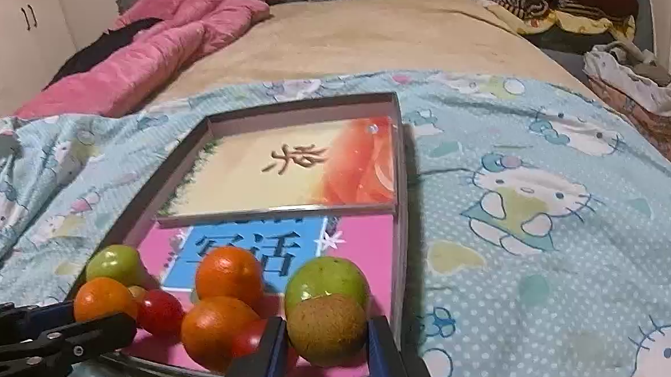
is the brown kiwi-like fruit thinner than 4.6 centimeters across

yes

Please tell me whether the pink blanket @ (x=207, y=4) or the Hello Kitty quilt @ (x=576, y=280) is farther from the camera.

the pink blanket

